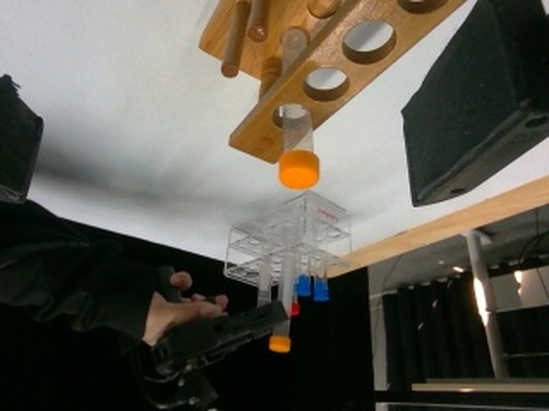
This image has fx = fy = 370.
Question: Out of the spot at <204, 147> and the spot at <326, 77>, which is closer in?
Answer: spot at <326, 77>

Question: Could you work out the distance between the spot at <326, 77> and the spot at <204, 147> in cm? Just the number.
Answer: 14.8

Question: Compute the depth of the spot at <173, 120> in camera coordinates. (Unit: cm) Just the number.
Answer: 34.6

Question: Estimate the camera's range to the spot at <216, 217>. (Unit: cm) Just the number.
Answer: 51.9

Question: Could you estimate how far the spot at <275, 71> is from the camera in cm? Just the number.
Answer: 25.4

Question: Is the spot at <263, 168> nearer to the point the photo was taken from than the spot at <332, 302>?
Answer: Yes

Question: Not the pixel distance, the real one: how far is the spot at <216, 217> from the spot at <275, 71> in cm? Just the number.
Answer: 29.9

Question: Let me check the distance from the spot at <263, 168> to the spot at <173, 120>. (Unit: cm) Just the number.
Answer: 10.9

